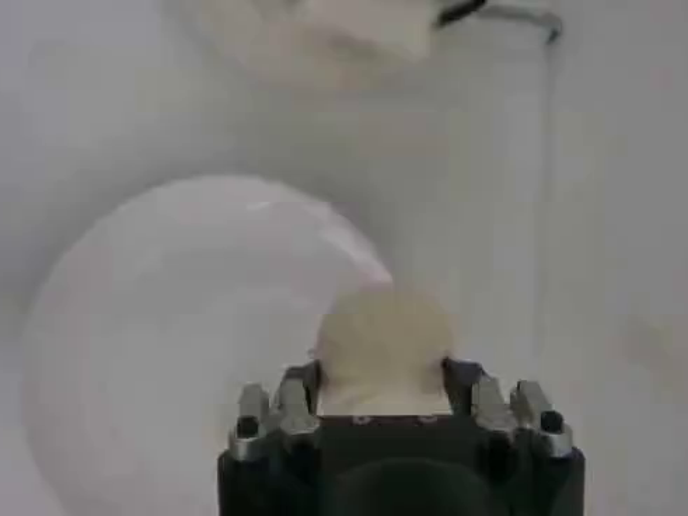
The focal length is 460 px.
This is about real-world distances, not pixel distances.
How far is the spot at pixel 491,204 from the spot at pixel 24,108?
43.8cm
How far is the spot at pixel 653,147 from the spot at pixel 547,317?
20.9cm
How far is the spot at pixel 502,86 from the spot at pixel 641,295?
27.3cm
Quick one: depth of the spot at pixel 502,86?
52.2cm
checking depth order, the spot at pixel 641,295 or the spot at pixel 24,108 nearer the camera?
the spot at pixel 24,108
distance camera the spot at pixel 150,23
38.6cm
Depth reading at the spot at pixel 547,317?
52.2cm
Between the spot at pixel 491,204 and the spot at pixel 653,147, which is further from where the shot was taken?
the spot at pixel 491,204
